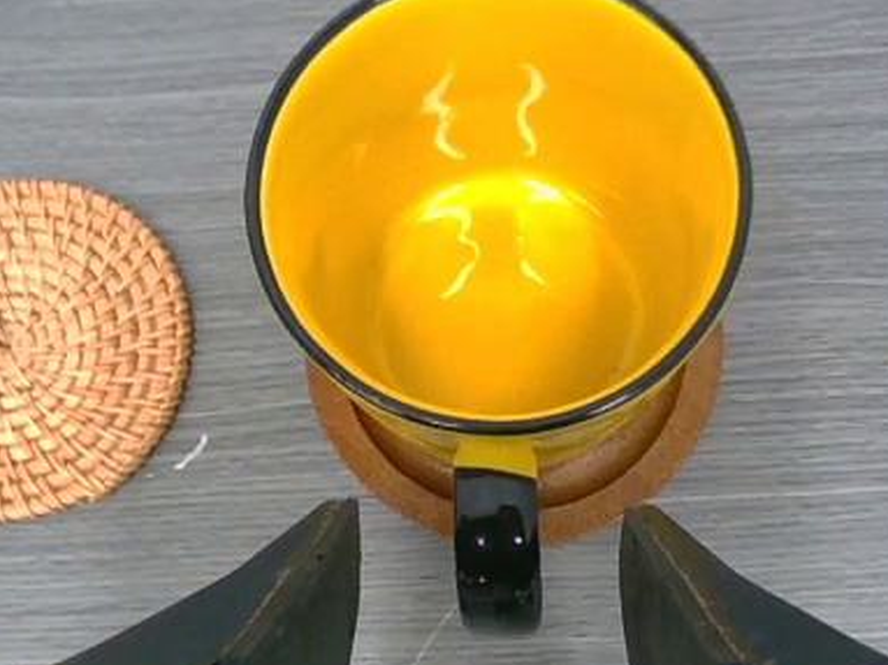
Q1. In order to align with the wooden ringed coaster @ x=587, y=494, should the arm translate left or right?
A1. right

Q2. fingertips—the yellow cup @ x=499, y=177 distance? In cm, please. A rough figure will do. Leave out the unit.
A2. 10

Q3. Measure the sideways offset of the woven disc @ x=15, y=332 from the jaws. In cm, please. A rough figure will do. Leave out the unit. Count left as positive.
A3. 13

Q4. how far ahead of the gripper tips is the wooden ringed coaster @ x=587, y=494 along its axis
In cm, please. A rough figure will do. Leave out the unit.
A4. 5

